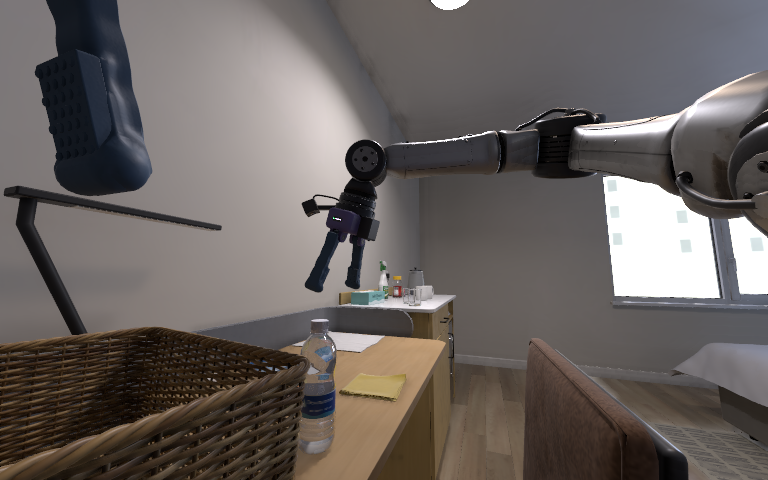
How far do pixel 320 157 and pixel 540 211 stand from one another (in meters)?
2.862

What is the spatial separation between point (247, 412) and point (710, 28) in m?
3.060

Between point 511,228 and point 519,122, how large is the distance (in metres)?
1.200

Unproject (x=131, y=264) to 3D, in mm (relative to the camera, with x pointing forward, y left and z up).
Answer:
(678, 604, -59)

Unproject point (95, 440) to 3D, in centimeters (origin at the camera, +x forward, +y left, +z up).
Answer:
(14.4, 14.7, -10.2)

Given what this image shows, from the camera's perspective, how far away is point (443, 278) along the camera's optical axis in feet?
11.886

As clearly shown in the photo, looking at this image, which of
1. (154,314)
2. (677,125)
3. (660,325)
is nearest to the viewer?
(677,125)

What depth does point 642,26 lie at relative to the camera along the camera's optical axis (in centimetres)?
178.1

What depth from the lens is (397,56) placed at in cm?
203.2

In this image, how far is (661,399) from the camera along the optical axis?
95.48 inches

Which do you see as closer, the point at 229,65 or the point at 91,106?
the point at 91,106

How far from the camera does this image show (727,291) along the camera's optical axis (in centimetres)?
278.5

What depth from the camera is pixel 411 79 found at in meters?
2.268

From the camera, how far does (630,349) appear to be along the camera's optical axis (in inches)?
114.64

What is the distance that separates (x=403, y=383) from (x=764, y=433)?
2.479m

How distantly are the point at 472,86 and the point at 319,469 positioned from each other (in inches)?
104.27

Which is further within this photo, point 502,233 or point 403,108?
point 502,233

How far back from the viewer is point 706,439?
1.820m

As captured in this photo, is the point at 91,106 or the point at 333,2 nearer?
the point at 91,106

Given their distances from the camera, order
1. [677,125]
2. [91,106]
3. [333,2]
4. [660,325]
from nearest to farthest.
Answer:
[91,106] < [677,125] < [333,2] < [660,325]

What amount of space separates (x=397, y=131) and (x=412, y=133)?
24.5cm

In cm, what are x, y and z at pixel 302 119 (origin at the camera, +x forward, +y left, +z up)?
(136.2, 39.2, 58.0)

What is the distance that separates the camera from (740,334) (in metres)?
2.657
